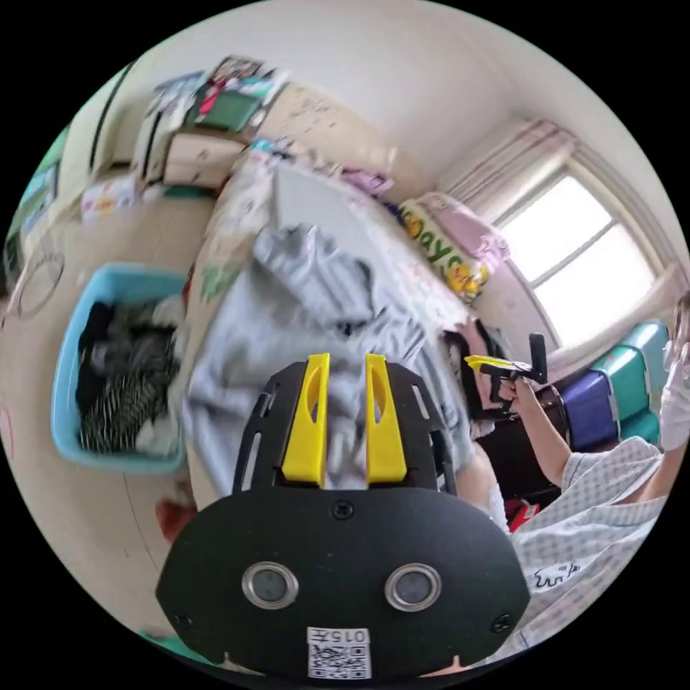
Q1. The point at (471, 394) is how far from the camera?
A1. 661 mm.

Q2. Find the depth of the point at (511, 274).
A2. 1472 mm.

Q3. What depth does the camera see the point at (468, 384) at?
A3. 678 mm.

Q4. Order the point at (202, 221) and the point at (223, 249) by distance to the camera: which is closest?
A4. The point at (223, 249).

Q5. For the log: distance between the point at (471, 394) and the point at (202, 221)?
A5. 1697 mm.

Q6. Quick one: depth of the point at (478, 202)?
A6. 1459 mm.

